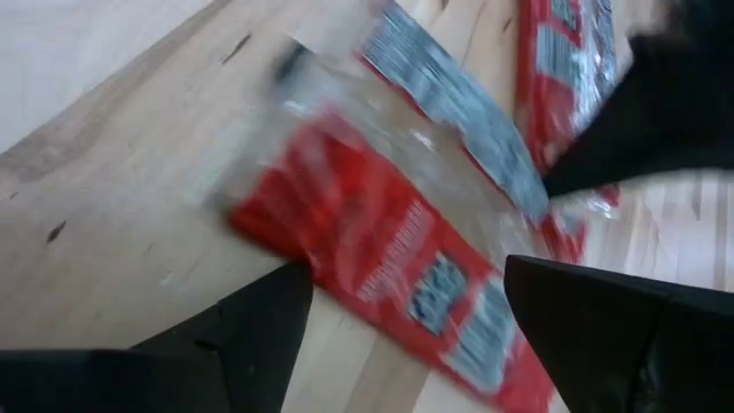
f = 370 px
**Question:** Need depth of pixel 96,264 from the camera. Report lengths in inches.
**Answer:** 3.2 inches

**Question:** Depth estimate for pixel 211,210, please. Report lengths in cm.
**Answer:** 9.7 centimetres

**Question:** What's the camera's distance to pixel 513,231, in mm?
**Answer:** 160 millimetres

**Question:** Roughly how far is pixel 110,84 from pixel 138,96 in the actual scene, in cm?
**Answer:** 0.6 centimetres

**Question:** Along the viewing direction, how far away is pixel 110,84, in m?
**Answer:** 0.087 metres

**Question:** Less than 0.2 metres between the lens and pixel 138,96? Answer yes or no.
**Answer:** yes

